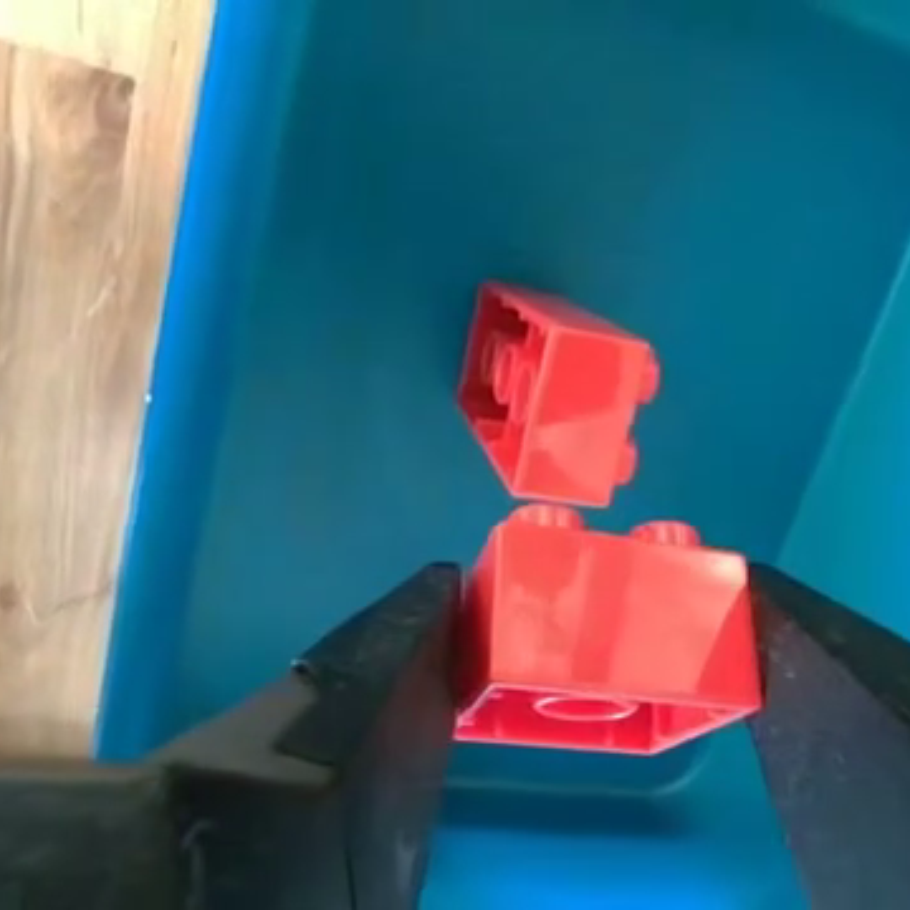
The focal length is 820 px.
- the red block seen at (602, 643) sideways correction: 0.1 in left
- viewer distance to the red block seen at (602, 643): 3.6 in
